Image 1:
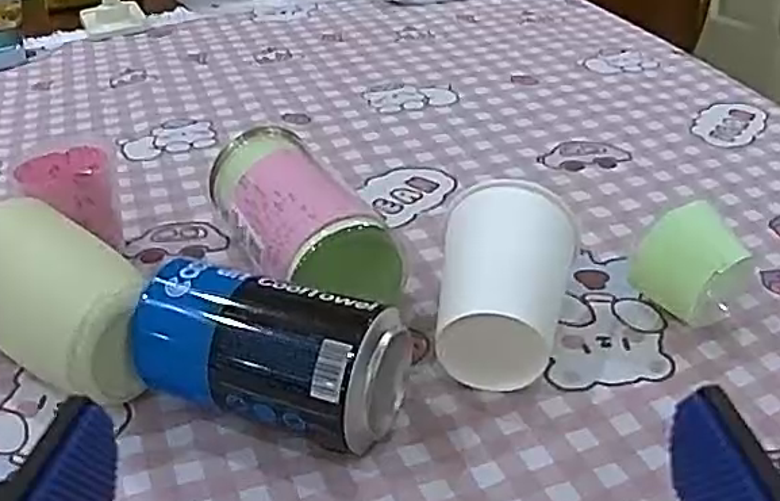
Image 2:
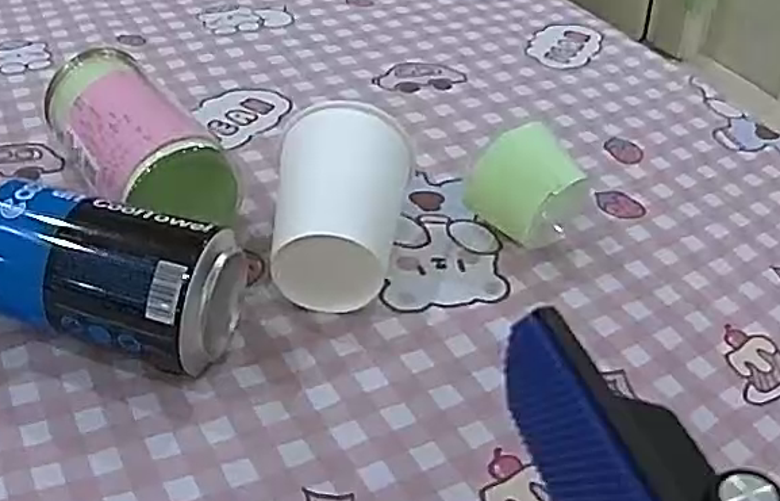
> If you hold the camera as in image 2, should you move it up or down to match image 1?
up
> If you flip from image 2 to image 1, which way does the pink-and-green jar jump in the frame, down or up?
down
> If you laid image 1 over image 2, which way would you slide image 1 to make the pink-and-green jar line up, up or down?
up
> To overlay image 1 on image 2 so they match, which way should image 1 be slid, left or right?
left
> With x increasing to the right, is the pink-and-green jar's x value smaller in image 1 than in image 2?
no
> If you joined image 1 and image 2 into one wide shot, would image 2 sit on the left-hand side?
no
